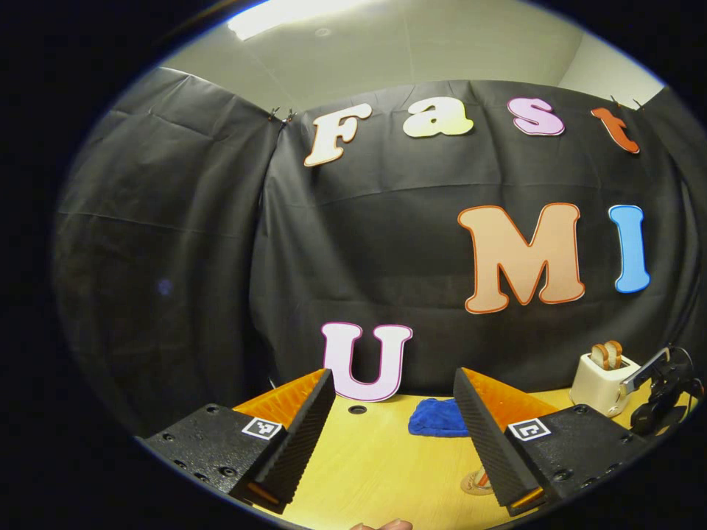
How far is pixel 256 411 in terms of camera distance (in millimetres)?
88

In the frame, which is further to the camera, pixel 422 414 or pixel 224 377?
pixel 224 377

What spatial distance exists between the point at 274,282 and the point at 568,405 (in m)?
1.00

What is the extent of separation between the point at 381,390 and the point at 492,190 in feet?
2.33

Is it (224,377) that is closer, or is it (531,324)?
(531,324)

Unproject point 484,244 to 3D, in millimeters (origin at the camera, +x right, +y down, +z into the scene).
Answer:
(324, -62, 521)

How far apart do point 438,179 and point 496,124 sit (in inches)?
12.17

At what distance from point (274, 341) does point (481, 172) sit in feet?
3.03

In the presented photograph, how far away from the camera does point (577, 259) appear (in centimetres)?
41.2

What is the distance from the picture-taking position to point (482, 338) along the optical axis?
535 mm

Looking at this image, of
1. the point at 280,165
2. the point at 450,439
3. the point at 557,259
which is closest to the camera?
the point at 450,439

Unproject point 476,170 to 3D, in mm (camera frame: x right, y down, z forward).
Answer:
(323, -301, 533)

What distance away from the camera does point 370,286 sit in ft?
2.17

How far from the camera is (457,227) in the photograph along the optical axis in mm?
555

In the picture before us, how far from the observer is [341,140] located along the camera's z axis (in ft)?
2.46

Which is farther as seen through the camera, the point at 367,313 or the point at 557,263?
the point at 367,313

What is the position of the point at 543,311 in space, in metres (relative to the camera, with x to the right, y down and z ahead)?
(0.495, 0.141, 0.461)

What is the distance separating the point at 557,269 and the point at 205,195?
108.2 cm

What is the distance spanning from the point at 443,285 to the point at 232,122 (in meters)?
1.10

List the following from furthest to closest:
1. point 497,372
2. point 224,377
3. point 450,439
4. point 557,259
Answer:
point 224,377 > point 497,372 > point 557,259 > point 450,439

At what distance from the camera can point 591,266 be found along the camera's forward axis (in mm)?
395

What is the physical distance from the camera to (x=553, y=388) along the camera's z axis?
0.42 m

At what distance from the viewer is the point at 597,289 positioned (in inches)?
15.01
